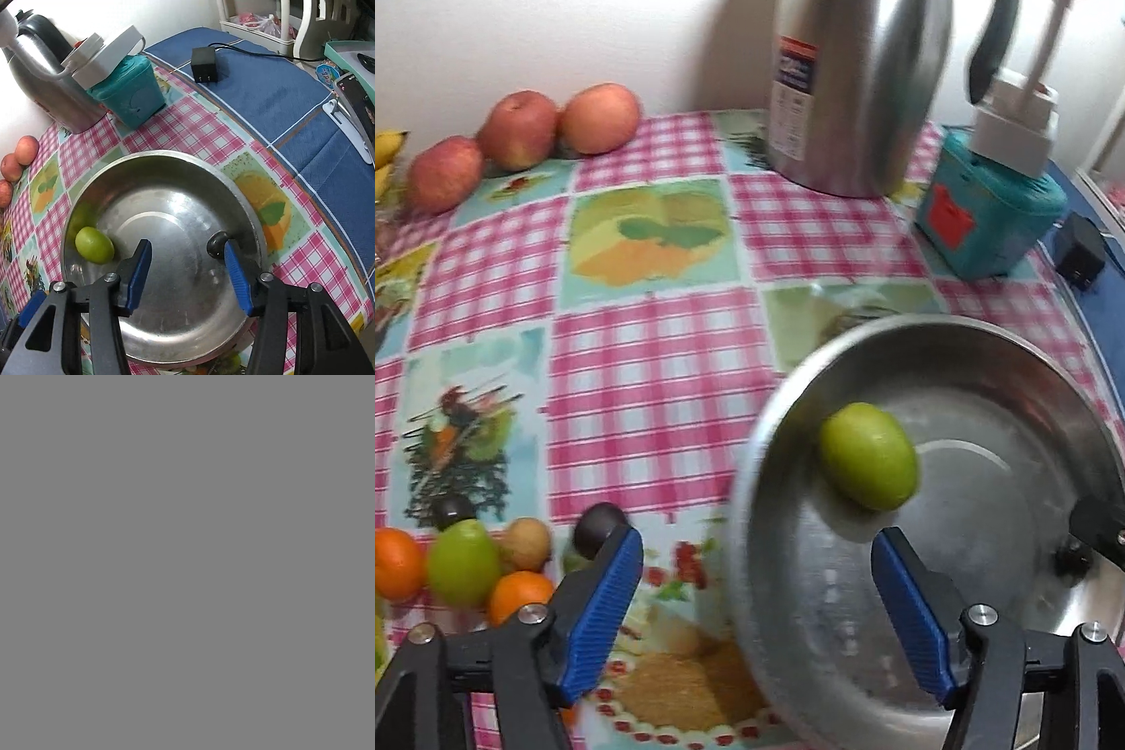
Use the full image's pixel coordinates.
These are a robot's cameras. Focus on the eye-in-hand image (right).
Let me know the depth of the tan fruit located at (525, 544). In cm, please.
About 15 centimeters

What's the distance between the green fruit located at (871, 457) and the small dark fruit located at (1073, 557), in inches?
About 6 inches

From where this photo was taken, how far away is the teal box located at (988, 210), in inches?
About 8 inches

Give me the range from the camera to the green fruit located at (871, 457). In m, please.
About 0.17 meters

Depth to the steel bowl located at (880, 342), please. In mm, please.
About 199 millimeters

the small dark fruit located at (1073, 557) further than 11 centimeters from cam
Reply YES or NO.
YES

